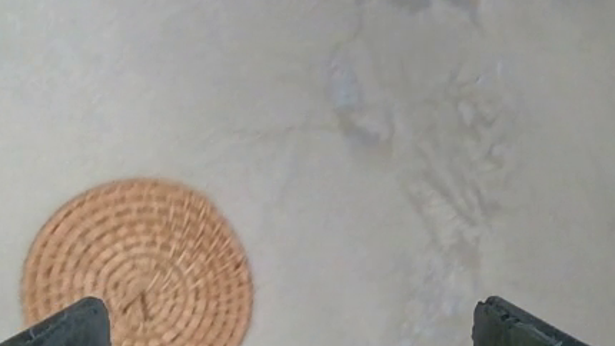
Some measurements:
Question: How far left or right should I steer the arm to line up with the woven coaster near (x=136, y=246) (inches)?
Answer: left: 2.7

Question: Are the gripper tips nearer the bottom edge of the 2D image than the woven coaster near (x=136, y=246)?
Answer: yes

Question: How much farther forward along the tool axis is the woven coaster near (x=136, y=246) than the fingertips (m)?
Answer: 0.087

